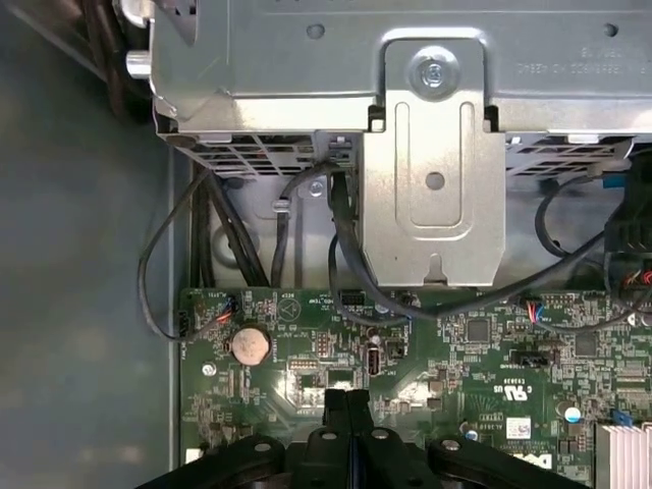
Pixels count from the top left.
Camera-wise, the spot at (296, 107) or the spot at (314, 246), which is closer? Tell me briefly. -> The spot at (296, 107), by the look of it.
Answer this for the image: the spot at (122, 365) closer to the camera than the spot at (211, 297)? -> yes
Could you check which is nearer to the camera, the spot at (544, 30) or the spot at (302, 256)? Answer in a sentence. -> That's the spot at (544, 30).
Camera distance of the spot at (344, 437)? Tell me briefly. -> Around 111 millimetres.
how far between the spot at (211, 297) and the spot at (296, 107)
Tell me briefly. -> roughly 123 millimetres
